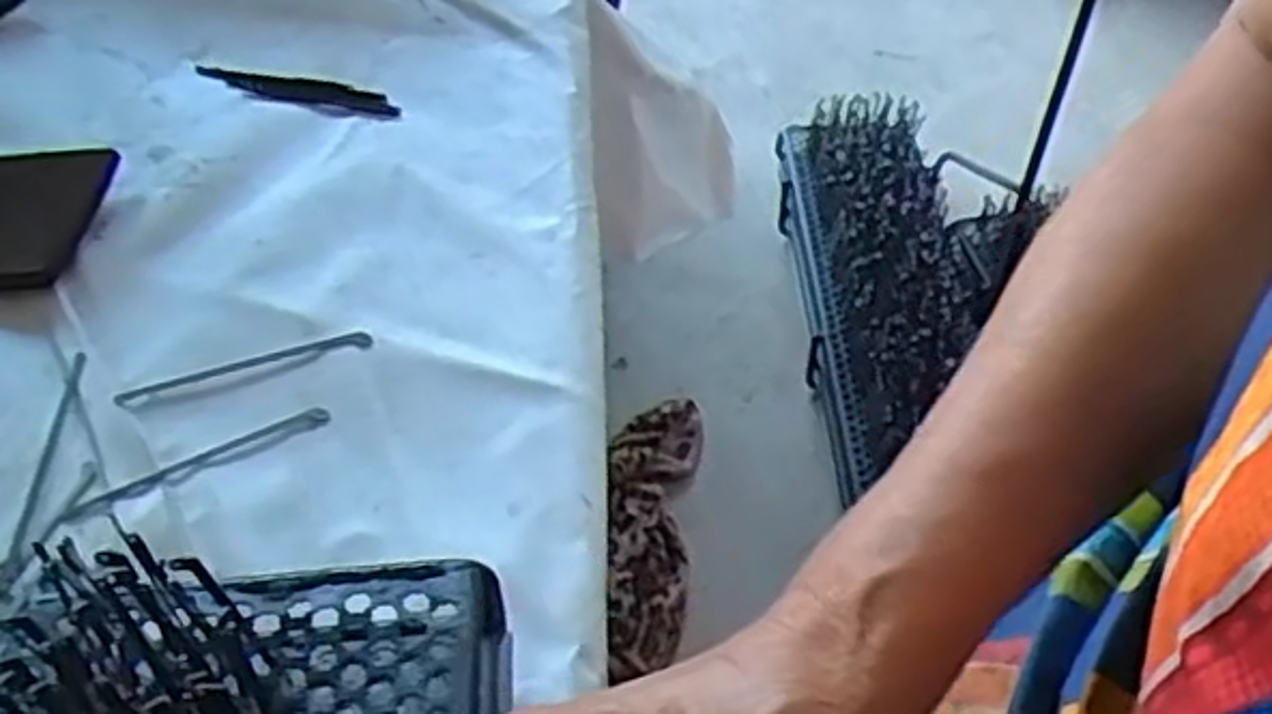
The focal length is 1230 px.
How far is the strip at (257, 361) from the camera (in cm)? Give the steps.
Opposite edges: (113, 397), (371, 336)
Actual span ≈ 11.7 cm
Apparent span = √((371 − 113)² + (397 − 336)²) = 265 px
Depth = focal length × actual span ÷ apparent span = 1230 × 11.7 ÷ 265 = 54.3 cm
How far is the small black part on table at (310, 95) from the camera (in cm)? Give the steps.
Opposite edges: (203, 75), (395, 105)
Actual span ≈ 10.7 cm
Apparent span = √((395 − 203)² + (105 − 75)²) = 194 px
Depth = focal length × actual span ÷ apparent span = 1230 × 10.7 ÷ 194 = 67.8 cm
